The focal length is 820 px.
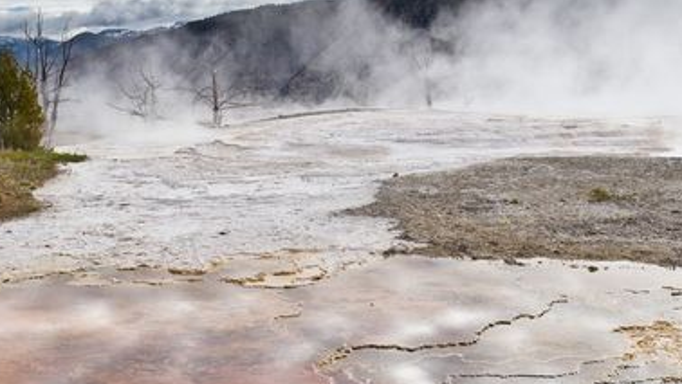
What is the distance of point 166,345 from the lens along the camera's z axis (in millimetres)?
6761

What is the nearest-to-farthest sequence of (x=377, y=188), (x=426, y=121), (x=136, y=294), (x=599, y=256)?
1. (x=136, y=294)
2. (x=599, y=256)
3. (x=377, y=188)
4. (x=426, y=121)

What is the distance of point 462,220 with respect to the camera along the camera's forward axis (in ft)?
41.3

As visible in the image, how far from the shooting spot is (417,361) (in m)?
6.52

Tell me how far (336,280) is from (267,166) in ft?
39.9

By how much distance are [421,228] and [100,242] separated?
4.52 metres

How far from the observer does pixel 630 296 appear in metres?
8.48

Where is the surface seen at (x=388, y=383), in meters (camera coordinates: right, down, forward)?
(0.34, 1.40, 6.04)

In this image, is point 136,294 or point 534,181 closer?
point 136,294

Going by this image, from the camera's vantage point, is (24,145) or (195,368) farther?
(24,145)

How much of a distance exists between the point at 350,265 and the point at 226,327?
269cm

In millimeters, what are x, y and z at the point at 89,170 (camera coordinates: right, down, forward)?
(-6232, -535, 19836)

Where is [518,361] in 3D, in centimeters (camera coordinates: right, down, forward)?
(139, 133, 656)

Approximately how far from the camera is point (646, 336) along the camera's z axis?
23.7ft

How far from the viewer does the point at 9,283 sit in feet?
28.7

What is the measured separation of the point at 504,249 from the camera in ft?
34.6

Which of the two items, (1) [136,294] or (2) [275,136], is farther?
(2) [275,136]

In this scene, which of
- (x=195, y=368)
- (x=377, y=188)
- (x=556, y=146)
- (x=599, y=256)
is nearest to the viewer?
(x=195, y=368)

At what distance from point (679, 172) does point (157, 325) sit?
13.2 metres

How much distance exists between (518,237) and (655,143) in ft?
54.9

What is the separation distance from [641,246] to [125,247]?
21.9 feet

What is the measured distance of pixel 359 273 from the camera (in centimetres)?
936

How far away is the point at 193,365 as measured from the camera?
629 centimetres
